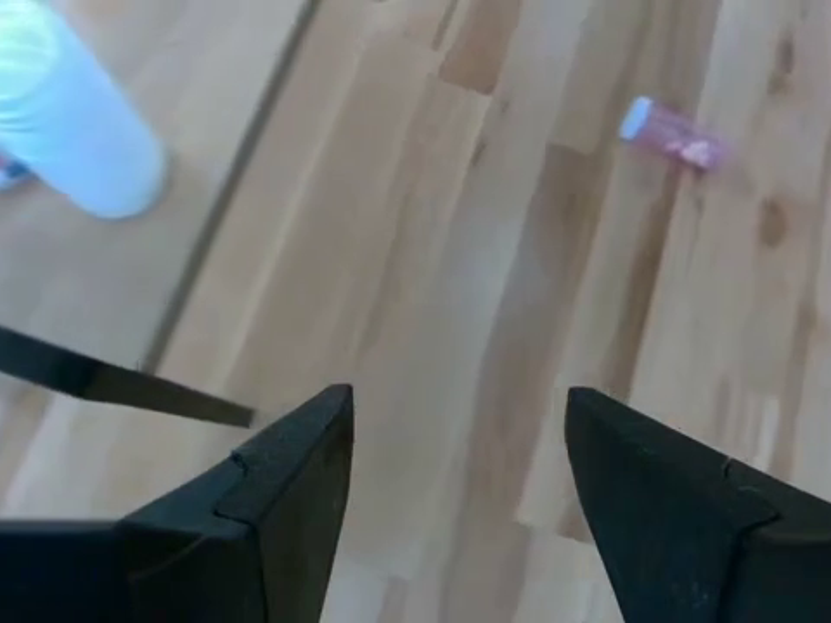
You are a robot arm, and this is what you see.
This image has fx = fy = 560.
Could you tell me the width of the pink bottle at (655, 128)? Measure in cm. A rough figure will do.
around 3 cm
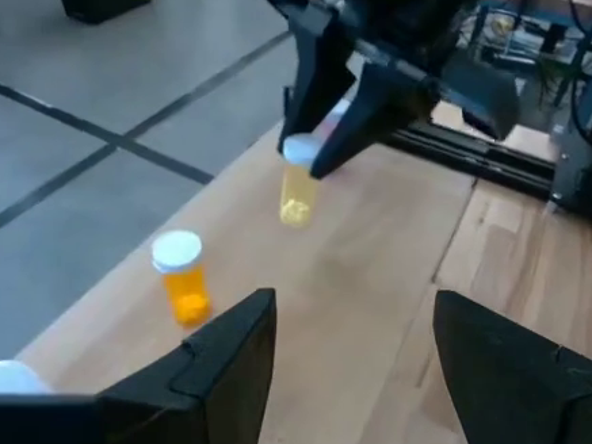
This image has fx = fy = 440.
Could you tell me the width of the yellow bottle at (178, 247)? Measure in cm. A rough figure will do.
around 2 cm
